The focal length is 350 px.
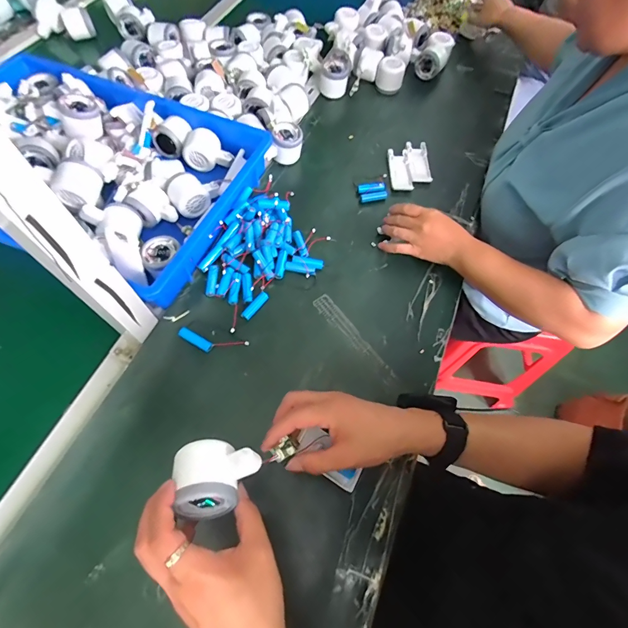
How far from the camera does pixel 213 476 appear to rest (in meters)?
0.307

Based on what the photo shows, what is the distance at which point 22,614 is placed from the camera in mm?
370

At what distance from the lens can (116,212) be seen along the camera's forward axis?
1.788 ft

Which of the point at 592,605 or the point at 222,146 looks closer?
the point at 592,605

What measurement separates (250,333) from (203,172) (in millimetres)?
344

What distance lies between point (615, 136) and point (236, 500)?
579 millimetres

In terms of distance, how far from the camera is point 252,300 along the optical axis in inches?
21.26

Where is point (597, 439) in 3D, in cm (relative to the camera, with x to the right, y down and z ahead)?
(29.3, 12.9, 36.4)

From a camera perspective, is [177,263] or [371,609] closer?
[371,609]

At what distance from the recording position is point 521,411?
137.8cm

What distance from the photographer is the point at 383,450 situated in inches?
13.76

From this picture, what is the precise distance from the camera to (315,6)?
1.243 meters

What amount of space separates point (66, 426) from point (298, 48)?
34.70 inches

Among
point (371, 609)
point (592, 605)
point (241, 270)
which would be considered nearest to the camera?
point (592, 605)

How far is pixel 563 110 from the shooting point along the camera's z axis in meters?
0.494

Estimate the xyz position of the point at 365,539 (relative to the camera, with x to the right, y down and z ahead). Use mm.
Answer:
(61, 266, 417)

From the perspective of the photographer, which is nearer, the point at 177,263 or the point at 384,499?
the point at 384,499

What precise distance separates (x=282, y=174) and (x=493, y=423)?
0.562m

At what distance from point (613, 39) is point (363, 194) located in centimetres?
37.2

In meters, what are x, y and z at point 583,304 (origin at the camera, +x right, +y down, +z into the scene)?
(0.354, -0.012, 0.464)

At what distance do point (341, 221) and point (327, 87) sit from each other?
0.357 meters

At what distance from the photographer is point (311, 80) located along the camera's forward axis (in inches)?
32.23

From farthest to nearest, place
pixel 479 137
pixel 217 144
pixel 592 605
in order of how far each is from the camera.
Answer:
pixel 479 137 → pixel 217 144 → pixel 592 605
